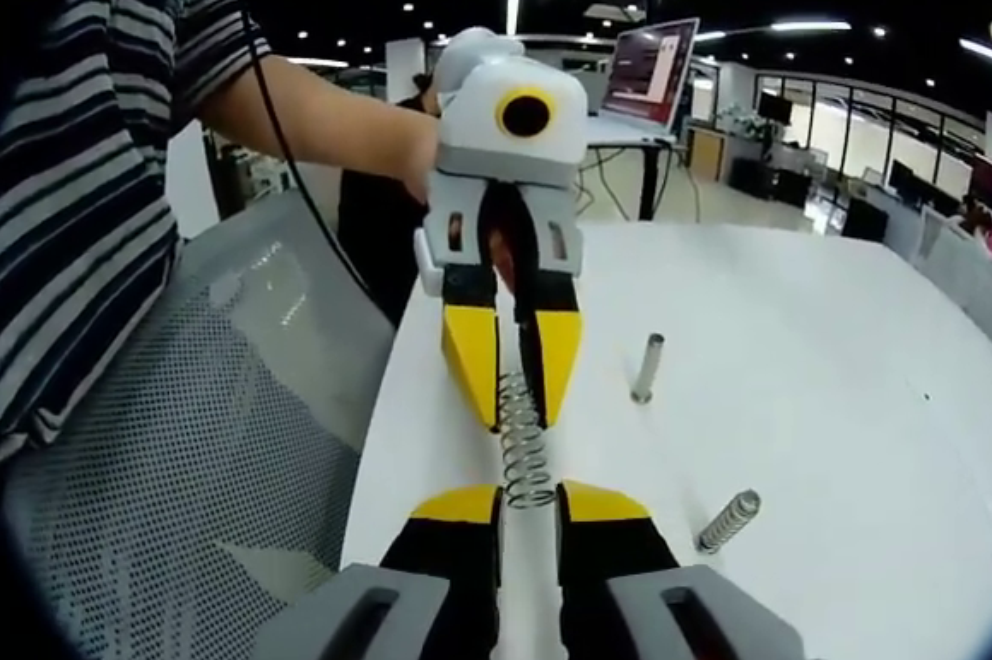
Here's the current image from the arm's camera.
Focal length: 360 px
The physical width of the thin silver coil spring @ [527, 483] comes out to 1.5 centimeters.
